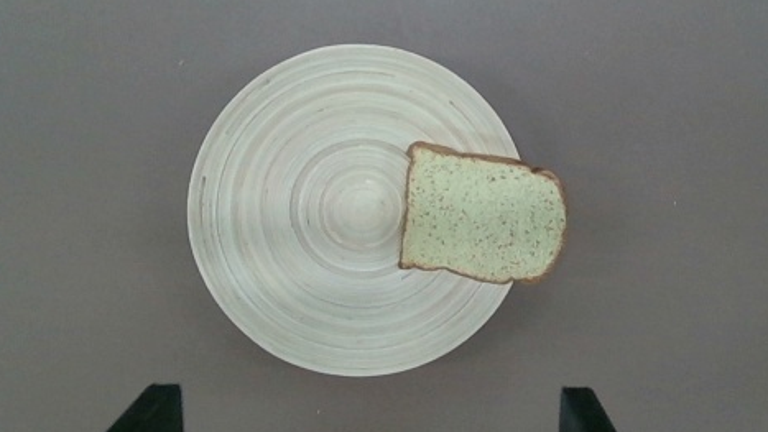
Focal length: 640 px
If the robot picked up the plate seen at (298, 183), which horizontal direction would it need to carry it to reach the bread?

Right.

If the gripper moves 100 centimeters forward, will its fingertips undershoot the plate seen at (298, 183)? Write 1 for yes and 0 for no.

0

